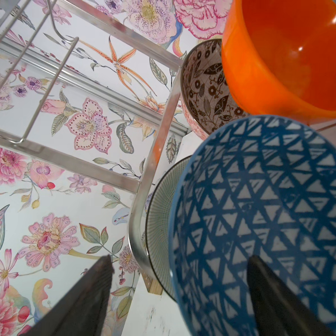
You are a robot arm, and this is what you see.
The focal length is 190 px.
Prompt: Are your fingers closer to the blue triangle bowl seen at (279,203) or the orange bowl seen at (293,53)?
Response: the blue triangle bowl

